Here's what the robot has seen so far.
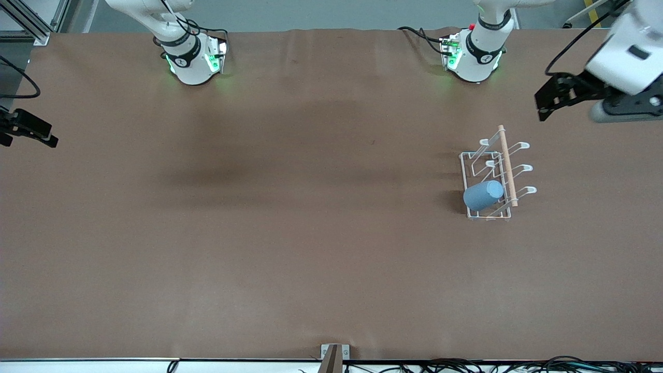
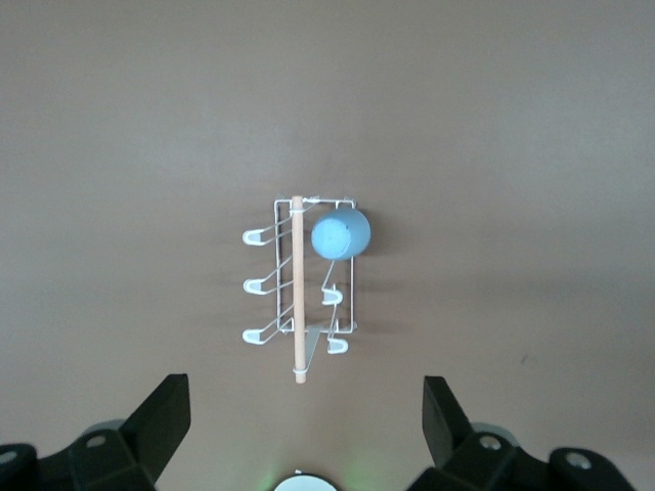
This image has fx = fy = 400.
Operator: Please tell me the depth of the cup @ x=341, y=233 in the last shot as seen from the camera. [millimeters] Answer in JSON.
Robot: {"result_mm": 511}
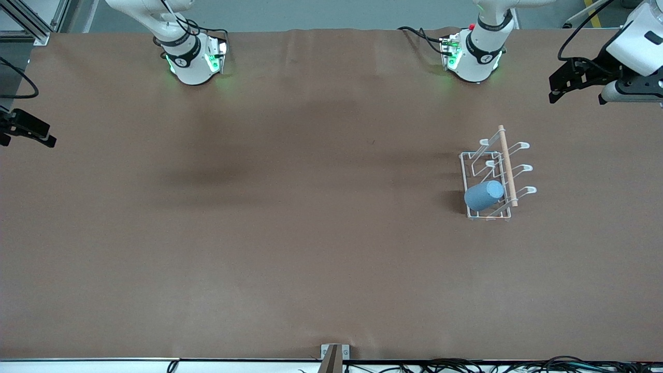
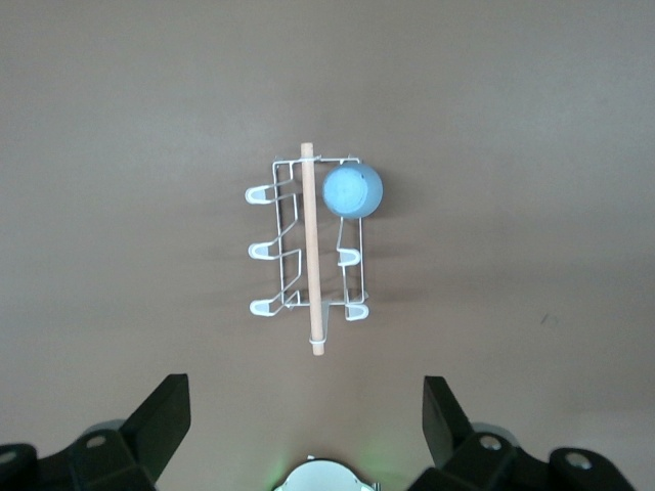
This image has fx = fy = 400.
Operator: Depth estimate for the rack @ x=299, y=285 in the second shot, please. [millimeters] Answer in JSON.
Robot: {"result_mm": 514}
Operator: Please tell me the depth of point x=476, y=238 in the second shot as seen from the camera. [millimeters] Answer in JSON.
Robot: {"result_mm": 654}
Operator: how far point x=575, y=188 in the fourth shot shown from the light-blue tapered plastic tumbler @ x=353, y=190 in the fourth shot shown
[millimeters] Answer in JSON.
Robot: {"result_mm": 382}
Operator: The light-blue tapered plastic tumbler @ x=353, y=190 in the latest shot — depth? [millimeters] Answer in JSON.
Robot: {"result_mm": 459}
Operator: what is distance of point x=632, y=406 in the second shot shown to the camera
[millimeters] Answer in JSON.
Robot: {"result_mm": 677}
